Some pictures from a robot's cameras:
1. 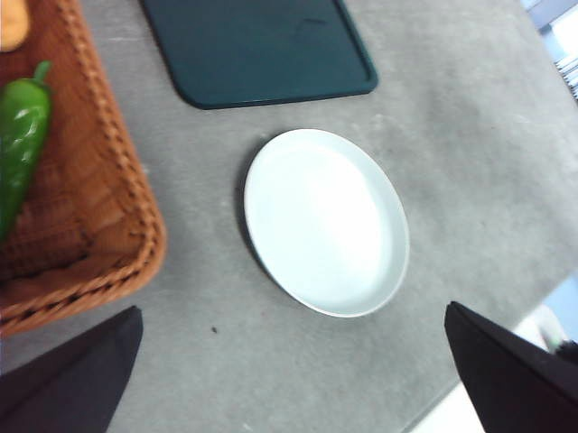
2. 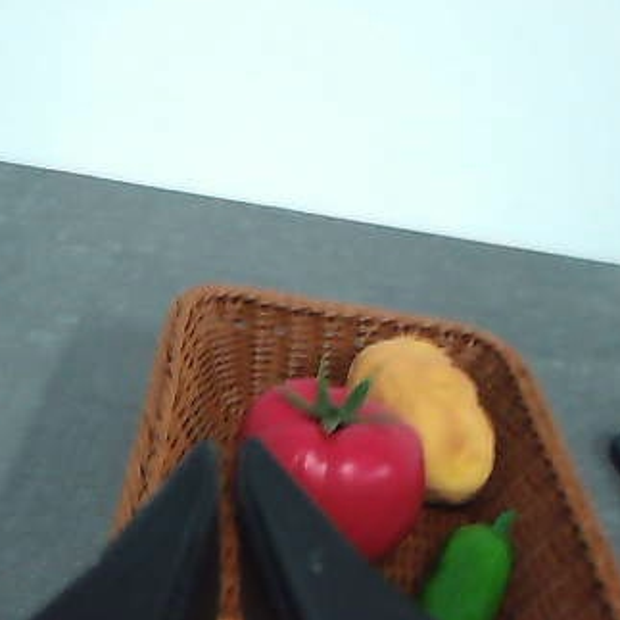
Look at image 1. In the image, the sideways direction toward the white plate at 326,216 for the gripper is right.
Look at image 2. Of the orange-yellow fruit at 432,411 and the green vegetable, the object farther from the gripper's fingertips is the orange-yellow fruit.
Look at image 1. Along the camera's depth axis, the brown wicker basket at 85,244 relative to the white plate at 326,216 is closer.
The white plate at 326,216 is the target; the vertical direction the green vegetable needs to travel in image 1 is down.
